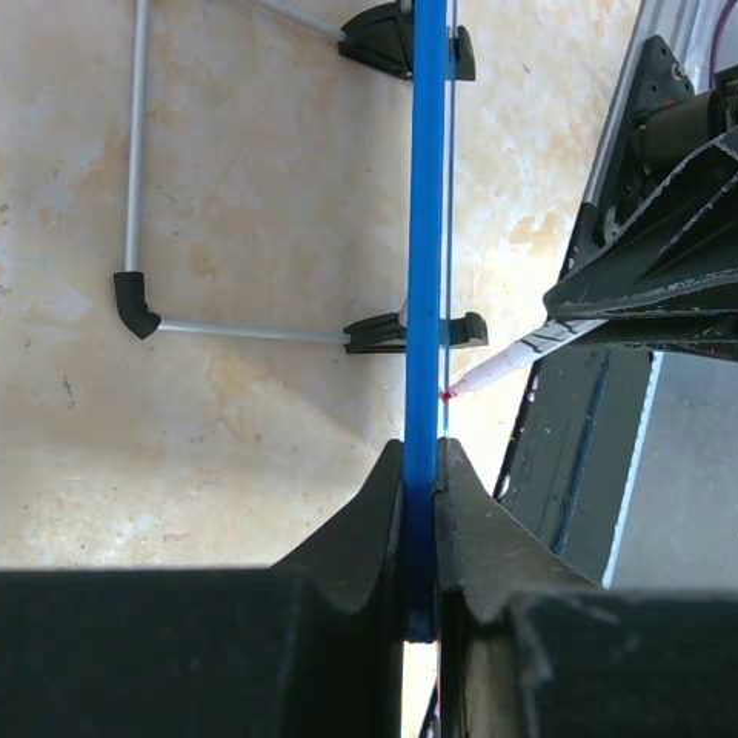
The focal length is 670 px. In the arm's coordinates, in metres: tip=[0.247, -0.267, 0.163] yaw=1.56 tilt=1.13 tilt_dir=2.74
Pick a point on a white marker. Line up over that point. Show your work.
White marker: at (540, 342)
Where the gripper would land: (182, 449)
Gap right in the picture ≈ 0.094 m
Gap up in the picture ≈ 0.041 m
Picture right, in the arm's axes = (cos(yaw), sin(yaw)) = (cos(1.56), sin(1.56)) = (0.011, 1.000)
Picture up, in the arm's axes = (-sin(yaw), cos(yaw)) = (-1.000, 0.011)
Move = gap right × picture right + gap up × picture up = 0.094 × (0.011, 1.000) + 0.041 × (-1.000, 0.011) = (-0.040, 0.094) m
Goal = tip + move = (0.247, -0.267) + (-0.040, 0.094) = (0.207, -0.173) m
Distance to move = √((-0.040)² + 0.094²) = 0.102 m
Lined up to begin with (within 0.02 m)? 0.102 ≥ 0.02, so no
